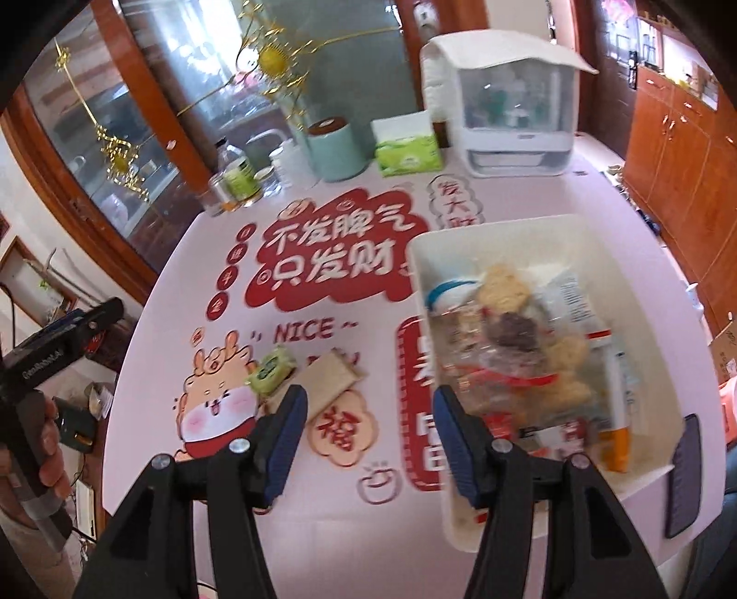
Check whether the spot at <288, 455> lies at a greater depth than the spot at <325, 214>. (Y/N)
N
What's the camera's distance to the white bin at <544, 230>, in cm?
The estimated depth of the white bin at <544, 230> from the camera is 29.1 centimetres.
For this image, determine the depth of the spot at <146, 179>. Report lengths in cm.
The distance between the lens and the spot at <146, 179> is 115.3 centimetres.
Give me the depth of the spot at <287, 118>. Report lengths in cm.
In camera coordinates, the spot at <287, 118> has a depth of 54.1 centimetres.
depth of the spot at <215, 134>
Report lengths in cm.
Relative to the camera, the spot at <215, 134> sits at a depth of 54.9 centimetres.
